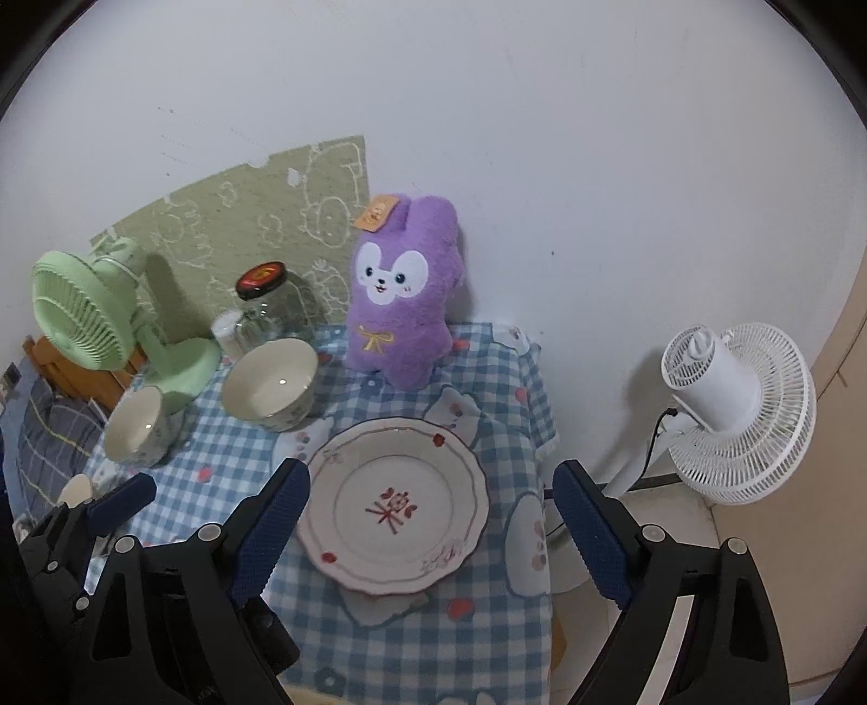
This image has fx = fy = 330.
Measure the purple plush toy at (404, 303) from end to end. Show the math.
Real span ≈ 22.1 cm
Endpoints: (398, 389), (413, 198)
Apparent span = √((413 - 398)² + (389 - 198)²) = 192 px
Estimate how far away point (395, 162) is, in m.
0.328
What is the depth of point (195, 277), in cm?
43.6
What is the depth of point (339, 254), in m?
0.418
